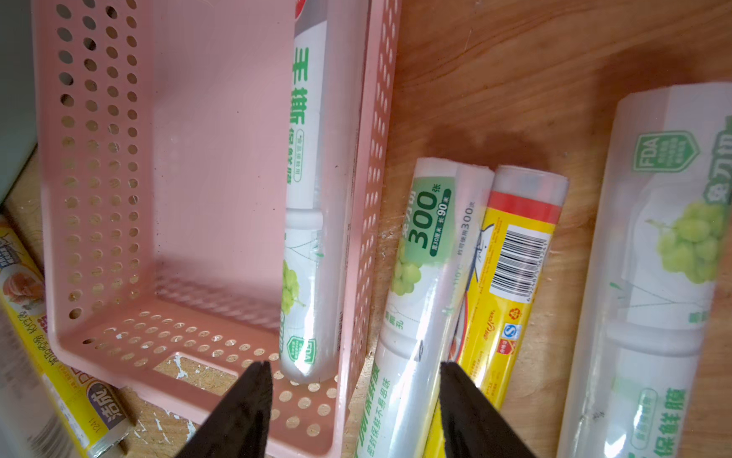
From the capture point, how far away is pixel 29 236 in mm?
354

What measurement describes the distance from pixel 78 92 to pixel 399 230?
0.904 feet

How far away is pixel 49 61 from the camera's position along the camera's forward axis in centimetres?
20.1

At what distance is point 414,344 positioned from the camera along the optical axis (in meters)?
0.179

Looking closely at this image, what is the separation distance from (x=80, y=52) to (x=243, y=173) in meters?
0.149

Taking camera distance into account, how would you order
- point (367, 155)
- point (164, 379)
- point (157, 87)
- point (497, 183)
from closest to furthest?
1. point (367, 155)
2. point (497, 183)
3. point (164, 379)
4. point (157, 87)

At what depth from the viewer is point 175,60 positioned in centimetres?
25.4

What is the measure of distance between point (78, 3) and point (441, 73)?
0.937ft

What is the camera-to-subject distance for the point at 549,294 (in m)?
0.198

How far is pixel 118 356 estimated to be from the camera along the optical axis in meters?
0.225

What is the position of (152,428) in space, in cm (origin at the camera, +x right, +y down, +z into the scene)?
(-25.4, 22.0, 33.6)

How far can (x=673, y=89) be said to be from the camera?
0.441ft

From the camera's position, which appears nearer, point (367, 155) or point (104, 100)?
point (367, 155)

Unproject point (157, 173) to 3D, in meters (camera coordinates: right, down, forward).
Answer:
(-0.209, -0.052, 0.277)

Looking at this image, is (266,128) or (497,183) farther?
(266,128)

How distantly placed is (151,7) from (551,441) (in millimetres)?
475

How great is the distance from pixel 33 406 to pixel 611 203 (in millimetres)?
550

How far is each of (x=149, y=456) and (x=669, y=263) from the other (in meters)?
0.515

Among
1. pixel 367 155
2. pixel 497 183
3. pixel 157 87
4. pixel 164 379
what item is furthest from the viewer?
pixel 157 87

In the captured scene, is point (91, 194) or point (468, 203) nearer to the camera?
point (468, 203)

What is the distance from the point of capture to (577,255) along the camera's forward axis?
0.190 metres

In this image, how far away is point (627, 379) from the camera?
153 millimetres

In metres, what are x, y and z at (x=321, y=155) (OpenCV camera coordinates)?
(-0.029, -0.044, 0.179)
